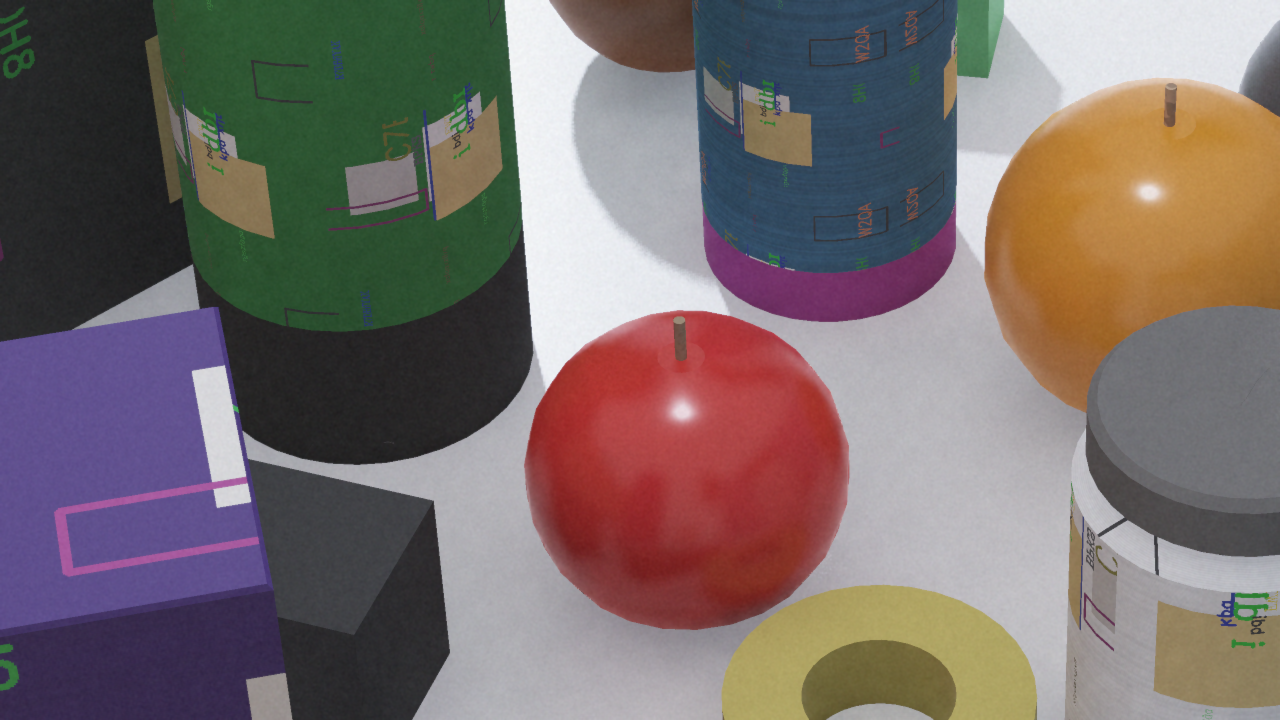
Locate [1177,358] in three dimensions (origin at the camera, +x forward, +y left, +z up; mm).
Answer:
(817, -104, 0)

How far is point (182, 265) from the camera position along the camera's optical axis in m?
1.012

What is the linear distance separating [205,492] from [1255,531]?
0.230 meters

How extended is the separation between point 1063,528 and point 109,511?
1.101 ft

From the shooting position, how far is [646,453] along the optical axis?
0.871 m

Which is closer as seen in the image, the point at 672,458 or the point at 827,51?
the point at 672,458

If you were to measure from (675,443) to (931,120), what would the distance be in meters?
0.131

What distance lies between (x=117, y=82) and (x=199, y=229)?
52 millimetres

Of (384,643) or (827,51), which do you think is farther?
(827,51)

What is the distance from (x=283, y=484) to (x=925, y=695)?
14.2 cm

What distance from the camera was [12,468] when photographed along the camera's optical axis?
0.654 m

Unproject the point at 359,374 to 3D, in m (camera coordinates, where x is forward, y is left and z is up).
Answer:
(0.941, 0.063, -0.003)

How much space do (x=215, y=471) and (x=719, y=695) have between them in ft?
0.872

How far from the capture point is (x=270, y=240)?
91.9cm

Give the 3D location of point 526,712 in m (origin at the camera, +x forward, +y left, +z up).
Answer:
(0.897, 0.024, -0.075)

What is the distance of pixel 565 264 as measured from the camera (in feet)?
3.310

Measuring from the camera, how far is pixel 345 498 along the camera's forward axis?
88.3 centimetres

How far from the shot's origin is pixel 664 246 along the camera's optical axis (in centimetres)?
101.2

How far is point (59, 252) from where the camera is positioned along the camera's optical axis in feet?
3.224

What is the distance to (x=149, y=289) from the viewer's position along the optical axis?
1.009 meters
